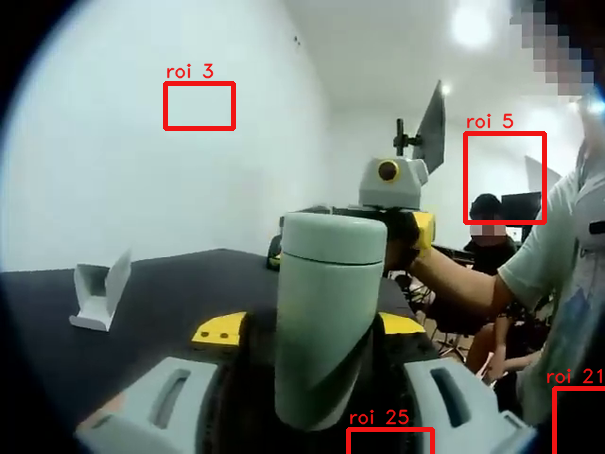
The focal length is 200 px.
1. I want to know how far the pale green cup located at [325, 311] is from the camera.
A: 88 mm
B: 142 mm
A
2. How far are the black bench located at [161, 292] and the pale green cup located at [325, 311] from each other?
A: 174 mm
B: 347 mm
B
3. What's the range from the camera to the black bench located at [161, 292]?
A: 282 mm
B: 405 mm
A
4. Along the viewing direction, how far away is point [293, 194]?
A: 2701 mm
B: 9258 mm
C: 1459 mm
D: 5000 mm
C
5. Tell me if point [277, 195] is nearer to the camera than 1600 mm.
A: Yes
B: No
A
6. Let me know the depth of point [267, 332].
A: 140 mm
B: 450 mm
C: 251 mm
C
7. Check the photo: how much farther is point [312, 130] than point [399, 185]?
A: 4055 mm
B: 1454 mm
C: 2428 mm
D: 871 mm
B
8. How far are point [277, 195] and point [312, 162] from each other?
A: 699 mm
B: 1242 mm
A
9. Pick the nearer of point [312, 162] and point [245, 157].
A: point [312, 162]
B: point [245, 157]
B
